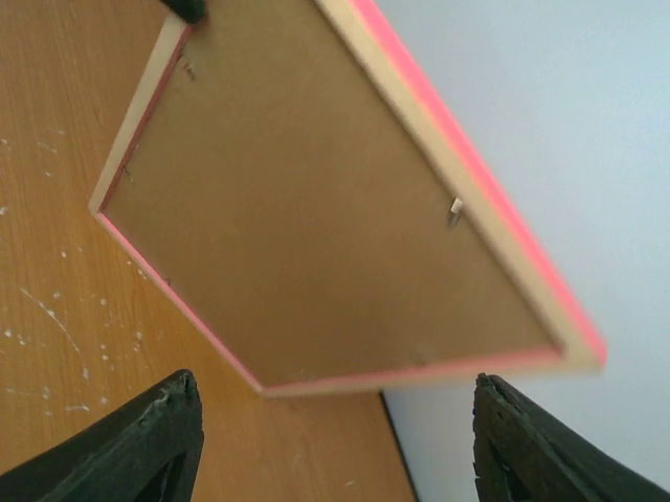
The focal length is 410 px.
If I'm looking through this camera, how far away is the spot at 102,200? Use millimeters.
Approximately 462 mm.
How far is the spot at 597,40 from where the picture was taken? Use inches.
Maybe 20.2 in.
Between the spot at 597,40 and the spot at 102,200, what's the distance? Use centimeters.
Roughly 63.6 cm.
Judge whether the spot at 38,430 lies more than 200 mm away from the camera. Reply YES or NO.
YES
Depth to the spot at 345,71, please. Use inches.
That's 8.6 in.
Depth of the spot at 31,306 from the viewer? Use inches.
16.4 in or so.
